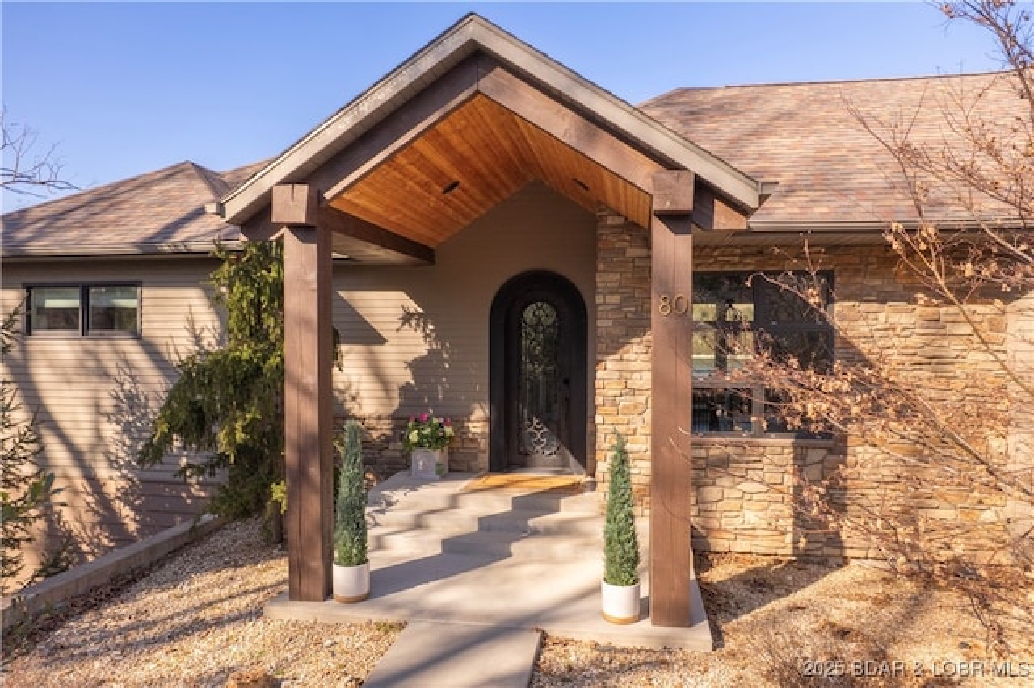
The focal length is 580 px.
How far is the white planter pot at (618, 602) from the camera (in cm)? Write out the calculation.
Edges: (620, 585), (620, 624)
Real size ≈ 28.3 cm
Size in the image = 624 - 585 = 39 px
Distance = focal length · real size / size in the image = 580 · 28.3 / 39 = 420.9 cm
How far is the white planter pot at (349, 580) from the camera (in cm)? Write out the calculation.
Edges: (351, 565), (351, 603)
Real size ≈ 28.7 cm
Size in the image = 603 - 565 = 38 px
Distance = focal length · real size / size in the image = 580 · 28.7 / 38 = 438.1 cm
